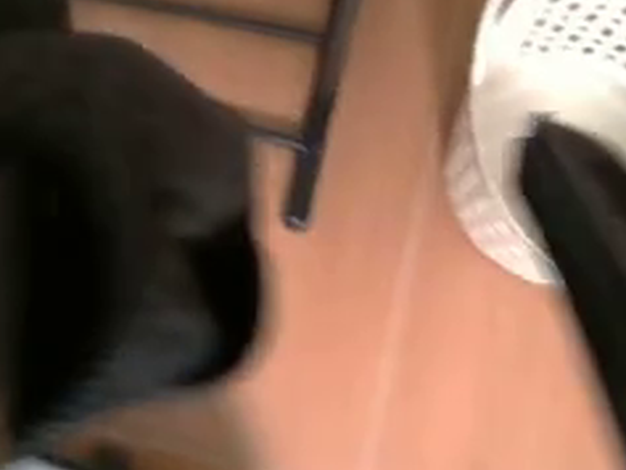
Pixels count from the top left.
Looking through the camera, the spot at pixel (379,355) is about 49 inches away.
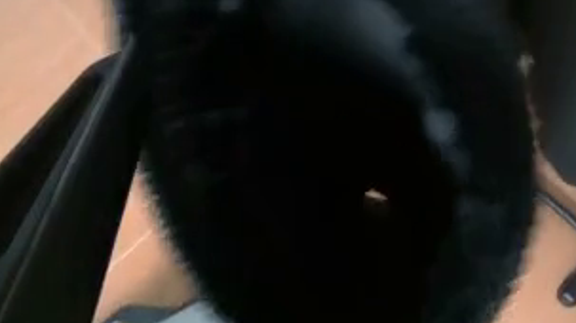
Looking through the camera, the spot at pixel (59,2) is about 64 inches away.
